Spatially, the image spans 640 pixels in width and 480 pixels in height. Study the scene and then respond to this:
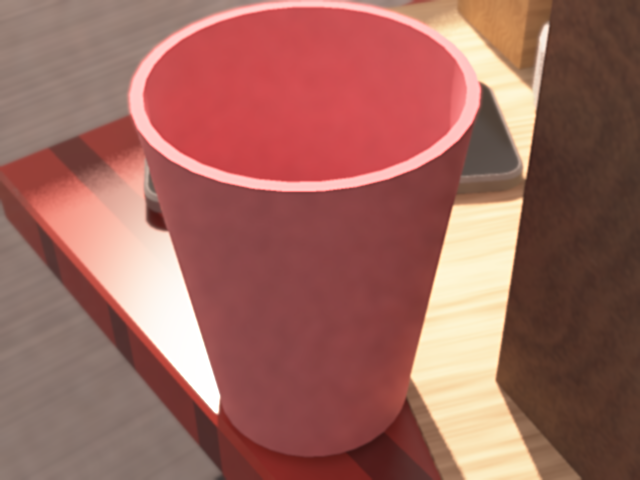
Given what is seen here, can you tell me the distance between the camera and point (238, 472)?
0.30m

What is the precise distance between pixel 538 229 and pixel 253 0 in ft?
1.75

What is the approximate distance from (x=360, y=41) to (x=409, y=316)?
76mm

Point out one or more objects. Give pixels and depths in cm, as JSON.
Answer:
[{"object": "cup", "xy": [307, 254], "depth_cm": 22.5}]

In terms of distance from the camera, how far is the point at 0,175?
397mm

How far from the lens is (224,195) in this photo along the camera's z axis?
0.22m

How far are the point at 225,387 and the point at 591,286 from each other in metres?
0.10

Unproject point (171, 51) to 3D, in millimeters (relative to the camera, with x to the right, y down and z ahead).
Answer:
(-38, -48, 256)

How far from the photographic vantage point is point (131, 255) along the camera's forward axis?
0.36 m

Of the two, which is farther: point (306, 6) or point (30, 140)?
point (30, 140)

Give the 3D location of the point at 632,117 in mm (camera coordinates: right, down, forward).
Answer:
(66, -26, 214)

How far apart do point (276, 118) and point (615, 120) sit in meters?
0.10

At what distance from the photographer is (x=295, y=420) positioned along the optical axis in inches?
10.86

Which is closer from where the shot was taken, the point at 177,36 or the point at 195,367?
the point at 177,36

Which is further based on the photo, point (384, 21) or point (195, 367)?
point (195, 367)

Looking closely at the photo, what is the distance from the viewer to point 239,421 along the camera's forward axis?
0.29 m

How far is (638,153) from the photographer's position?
0.710 ft

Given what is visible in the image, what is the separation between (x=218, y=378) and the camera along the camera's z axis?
0.28 metres
